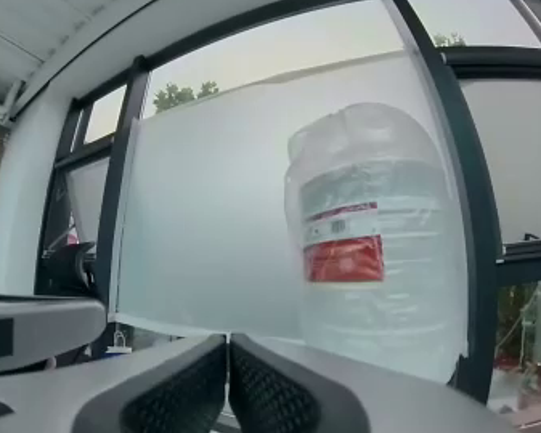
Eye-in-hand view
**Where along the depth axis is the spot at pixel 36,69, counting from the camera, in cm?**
It's roughly 152.6cm from the lens.

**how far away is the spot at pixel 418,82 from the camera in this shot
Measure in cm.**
It's 90.6cm away.

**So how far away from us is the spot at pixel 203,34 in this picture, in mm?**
I'd estimate 1345mm.

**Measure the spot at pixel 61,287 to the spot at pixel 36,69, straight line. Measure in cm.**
~254.6cm

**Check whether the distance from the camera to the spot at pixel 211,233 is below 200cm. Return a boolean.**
true

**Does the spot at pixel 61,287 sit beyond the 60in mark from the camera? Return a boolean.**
false

